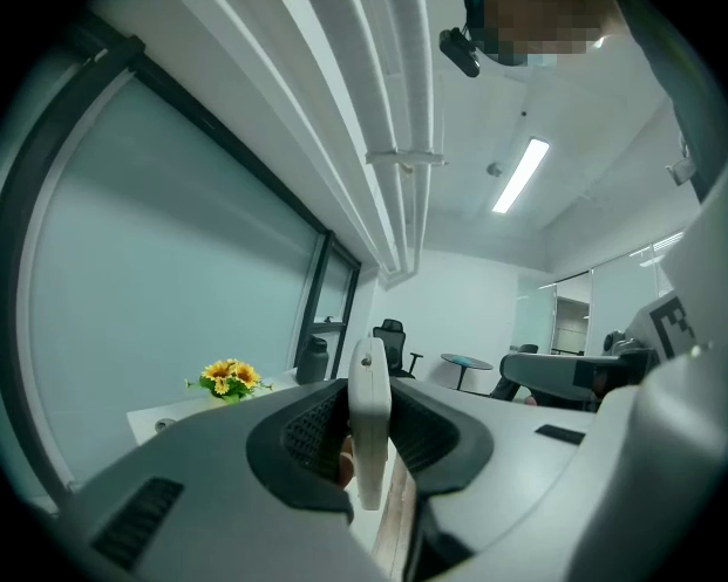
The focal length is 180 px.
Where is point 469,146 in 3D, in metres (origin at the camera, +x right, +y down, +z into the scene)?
(1.283, -1.761, 1.615)

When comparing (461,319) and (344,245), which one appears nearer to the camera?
(344,245)

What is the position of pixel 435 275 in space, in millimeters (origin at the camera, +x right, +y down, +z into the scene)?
(1284, -274, 3054)

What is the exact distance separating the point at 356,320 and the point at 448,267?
1.95 metres

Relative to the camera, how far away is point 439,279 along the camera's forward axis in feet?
9.93

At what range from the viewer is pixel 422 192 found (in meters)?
1.09

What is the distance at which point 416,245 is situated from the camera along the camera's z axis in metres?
1.99

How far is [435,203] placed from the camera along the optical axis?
287.2 cm

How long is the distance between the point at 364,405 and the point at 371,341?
1.64 inches

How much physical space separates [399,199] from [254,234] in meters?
1.02

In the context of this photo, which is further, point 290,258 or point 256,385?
point 290,258

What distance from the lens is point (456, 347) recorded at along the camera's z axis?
275.1 centimetres

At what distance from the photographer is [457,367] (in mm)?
2696

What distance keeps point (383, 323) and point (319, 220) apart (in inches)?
67.21

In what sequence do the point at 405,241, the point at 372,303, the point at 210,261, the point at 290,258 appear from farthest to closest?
the point at 372,303, the point at 405,241, the point at 290,258, the point at 210,261

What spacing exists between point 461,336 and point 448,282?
3.170 ft

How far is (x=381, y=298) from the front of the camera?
3085 millimetres

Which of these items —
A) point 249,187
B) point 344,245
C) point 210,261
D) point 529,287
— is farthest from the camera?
point 529,287

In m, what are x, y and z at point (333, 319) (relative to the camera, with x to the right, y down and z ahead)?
(-0.360, 0.333, 2.064)

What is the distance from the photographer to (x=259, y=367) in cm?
109.1

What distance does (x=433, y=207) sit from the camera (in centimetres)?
303.4

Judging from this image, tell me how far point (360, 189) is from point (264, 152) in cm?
72.2

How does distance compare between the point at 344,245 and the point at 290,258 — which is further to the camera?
the point at 344,245
